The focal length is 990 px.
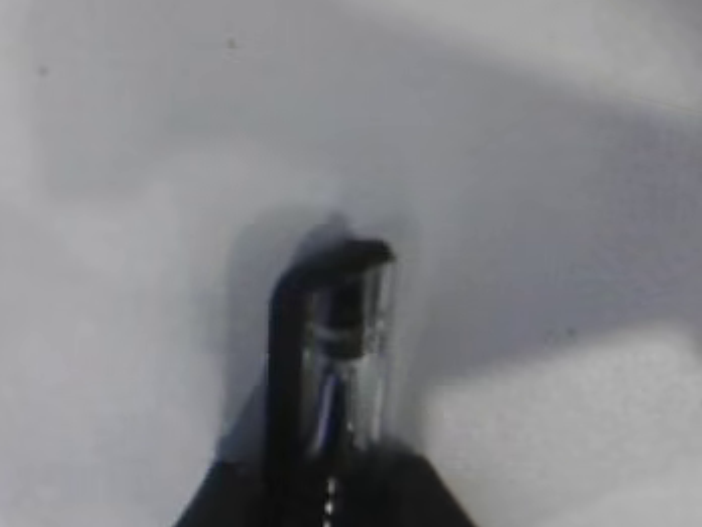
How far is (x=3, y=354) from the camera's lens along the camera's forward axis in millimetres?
114

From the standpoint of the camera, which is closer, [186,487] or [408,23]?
[408,23]

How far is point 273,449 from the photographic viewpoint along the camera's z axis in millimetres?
111

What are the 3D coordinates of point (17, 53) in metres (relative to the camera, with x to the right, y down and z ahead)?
(-0.034, -0.022, 0.102)

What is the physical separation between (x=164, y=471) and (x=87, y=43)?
0.052m

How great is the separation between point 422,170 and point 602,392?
34 millimetres

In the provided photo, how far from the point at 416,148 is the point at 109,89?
0.107 ft

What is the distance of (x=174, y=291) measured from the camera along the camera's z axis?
0.111 meters

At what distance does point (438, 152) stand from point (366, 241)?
0.013 metres

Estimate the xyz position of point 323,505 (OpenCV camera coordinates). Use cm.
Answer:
(-0.3, 2.7, 11.0)

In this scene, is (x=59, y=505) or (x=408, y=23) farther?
(x=59, y=505)

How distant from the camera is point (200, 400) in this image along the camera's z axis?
4.59 inches

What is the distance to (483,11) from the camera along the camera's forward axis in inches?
3.94

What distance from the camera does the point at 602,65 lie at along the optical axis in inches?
4.02

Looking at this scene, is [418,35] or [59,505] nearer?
[418,35]

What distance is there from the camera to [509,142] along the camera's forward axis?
0.105 meters

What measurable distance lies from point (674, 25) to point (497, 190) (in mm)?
24

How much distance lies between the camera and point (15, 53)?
0.102 meters

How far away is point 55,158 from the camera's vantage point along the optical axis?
0.106 metres

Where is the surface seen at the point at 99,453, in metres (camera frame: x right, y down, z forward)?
(-0.031, 0.023, 0.119)

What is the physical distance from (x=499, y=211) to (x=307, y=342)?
25mm
